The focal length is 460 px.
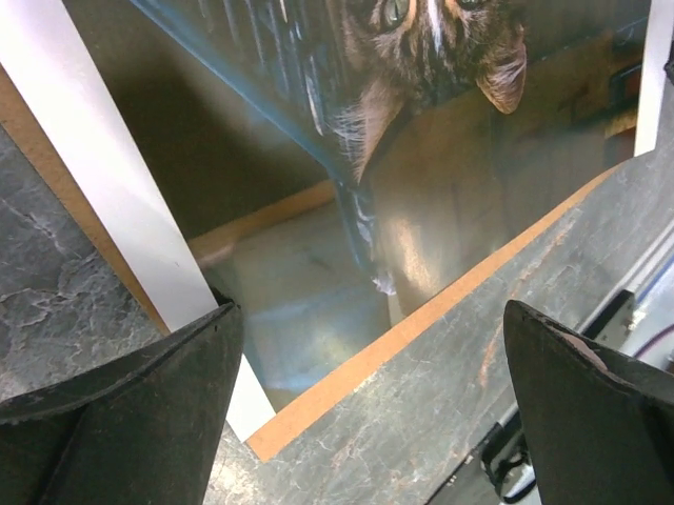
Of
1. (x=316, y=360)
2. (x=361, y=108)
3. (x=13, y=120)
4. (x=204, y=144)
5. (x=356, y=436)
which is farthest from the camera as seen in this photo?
(x=356, y=436)

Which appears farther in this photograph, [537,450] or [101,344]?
[101,344]

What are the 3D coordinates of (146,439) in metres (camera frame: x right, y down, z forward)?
(-0.036, 0.036, 0.090)

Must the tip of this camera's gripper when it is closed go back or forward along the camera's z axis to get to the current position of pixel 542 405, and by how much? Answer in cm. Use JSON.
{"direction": "back", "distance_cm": 4.1}

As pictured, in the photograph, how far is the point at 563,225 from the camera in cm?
27.0

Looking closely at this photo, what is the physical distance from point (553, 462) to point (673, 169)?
1.150 ft

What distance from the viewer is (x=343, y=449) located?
0.226 meters

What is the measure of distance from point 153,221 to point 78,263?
0.069 ft

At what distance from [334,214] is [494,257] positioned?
0.112 m

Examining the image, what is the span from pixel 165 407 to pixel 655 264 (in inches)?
18.35

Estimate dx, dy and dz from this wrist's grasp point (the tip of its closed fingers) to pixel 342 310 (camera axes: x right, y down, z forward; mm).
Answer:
(-8, 5, 37)

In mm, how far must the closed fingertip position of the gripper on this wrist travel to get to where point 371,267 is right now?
39

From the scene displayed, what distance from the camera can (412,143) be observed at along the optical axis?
17.1cm

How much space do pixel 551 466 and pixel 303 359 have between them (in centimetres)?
10.4

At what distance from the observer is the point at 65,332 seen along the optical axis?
0.422 ft

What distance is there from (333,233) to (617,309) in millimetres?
322

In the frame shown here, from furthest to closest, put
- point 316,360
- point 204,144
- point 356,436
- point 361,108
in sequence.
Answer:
1. point 356,436
2. point 316,360
3. point 361,108
4. point 204,144

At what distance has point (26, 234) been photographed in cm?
11.4

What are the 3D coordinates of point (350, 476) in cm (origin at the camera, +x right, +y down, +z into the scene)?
(0.7, 11.8, 23.9)

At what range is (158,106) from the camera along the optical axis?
0.389 feet

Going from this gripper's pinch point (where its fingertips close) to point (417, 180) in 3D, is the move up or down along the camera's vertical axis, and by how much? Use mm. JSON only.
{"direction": "up", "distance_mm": 48}

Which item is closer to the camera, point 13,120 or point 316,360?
point 13,120

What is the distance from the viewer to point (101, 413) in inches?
3.01

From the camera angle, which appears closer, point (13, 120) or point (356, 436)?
point (13, 120)

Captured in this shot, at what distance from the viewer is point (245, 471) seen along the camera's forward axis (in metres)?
0.191

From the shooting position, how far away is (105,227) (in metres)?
0.123

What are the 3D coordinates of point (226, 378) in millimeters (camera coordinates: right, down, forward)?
(-32, 37, 136)
